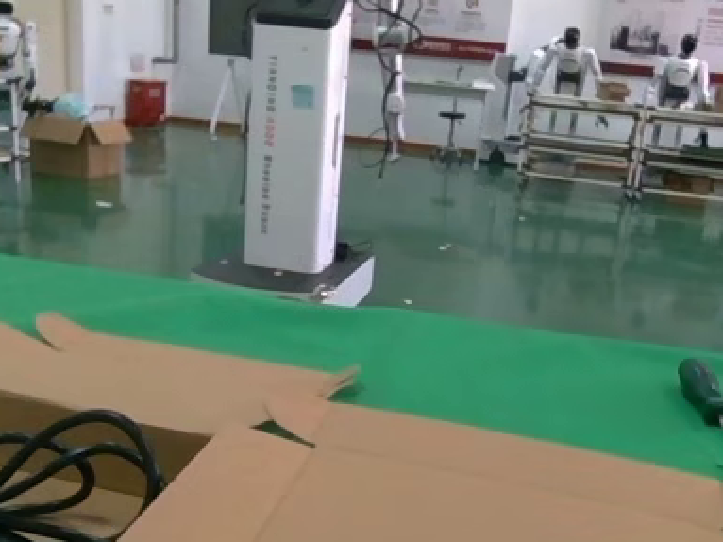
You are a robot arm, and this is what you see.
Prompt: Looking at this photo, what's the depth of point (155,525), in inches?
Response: 13.0 inches

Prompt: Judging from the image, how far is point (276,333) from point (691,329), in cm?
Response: 291.6 centimeters

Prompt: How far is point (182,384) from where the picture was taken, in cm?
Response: 56.0 centimeters

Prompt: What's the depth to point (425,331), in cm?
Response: 77.0 centimeters

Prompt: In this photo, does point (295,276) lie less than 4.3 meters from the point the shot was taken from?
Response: Yes

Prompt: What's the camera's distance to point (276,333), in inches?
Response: 29.2 inches

